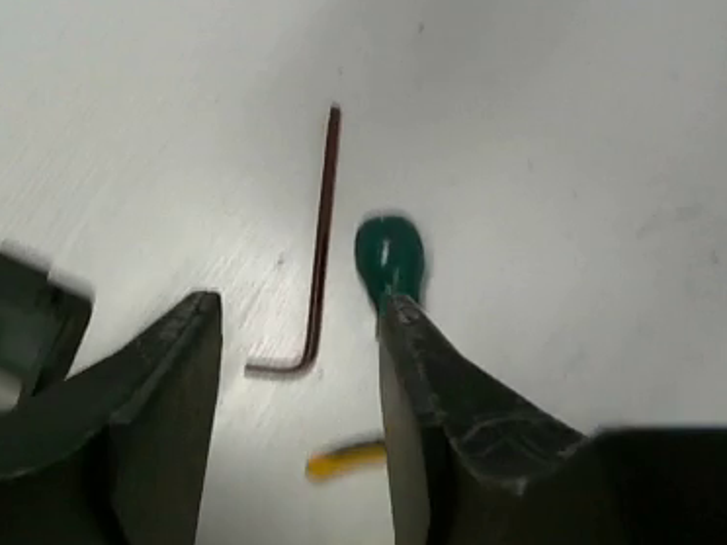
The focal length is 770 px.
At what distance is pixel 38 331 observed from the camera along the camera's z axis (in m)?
0.248

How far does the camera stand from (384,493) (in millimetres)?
374

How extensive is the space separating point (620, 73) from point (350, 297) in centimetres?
19.2

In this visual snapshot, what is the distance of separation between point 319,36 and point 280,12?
0.088 feet

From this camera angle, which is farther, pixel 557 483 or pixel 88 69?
pixel 88 69

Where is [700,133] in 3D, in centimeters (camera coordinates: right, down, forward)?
(18.0, -7.4, 41.3)

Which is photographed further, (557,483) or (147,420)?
(147,420)

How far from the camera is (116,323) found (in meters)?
0.388

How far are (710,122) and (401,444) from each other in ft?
1.234

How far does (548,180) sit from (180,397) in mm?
326

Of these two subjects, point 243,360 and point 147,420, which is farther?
point 243,360

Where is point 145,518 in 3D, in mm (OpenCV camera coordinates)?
(-26, 29, 92)

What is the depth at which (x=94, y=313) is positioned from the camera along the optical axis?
1.274 feet

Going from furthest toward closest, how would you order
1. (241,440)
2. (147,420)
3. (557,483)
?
(241,440)
(147,420)
(557,483)

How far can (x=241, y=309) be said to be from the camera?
0.390m

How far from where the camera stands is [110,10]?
42.3 centimetres

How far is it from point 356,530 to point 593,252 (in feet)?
0.594

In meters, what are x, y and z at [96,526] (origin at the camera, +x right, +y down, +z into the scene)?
(-0.026, 0.025, 0.075)

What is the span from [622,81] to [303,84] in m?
0.174

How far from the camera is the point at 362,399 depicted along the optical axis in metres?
0.382

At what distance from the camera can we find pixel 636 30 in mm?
424

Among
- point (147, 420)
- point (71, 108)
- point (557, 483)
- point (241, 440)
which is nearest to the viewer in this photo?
point (557, 483)

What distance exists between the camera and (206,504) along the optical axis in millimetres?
371
